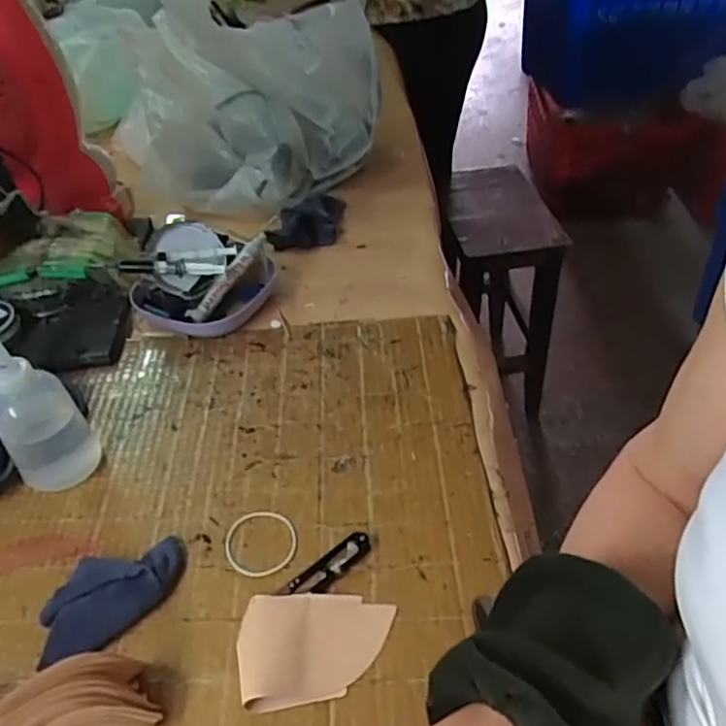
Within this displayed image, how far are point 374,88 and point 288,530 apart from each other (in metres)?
0.60

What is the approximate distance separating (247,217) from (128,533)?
0.46 meters

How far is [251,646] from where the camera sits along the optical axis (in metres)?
0.44

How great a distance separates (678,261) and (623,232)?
0.19 m

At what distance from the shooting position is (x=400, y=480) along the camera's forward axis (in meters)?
0.55

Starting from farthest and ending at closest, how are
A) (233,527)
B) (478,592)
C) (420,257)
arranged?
(420,257) → (233,527) → (478,592)

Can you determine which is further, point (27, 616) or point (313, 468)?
point (313, 468)

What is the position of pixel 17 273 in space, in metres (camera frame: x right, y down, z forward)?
(-0.363, -0.094, 0.693)

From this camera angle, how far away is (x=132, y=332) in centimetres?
71.5

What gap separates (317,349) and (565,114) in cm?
177.0

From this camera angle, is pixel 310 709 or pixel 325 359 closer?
pixel 310 709

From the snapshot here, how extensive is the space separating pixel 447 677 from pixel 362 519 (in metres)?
0.21

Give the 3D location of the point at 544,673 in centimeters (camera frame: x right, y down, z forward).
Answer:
(8.3, 14.3, 30.3)

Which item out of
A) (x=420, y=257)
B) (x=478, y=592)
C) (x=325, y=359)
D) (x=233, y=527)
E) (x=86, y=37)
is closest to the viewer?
(x=478, y=592)

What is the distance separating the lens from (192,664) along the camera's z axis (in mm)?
454

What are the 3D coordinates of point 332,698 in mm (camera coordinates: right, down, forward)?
(-20, 219, 430)

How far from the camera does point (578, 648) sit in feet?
1.03

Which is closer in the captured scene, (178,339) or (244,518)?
(244,518)

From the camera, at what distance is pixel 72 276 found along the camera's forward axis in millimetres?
702

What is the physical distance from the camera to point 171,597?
0.48 m

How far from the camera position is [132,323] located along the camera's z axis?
0.72m

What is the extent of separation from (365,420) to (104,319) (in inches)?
13.64

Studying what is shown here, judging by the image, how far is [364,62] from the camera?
931 mm
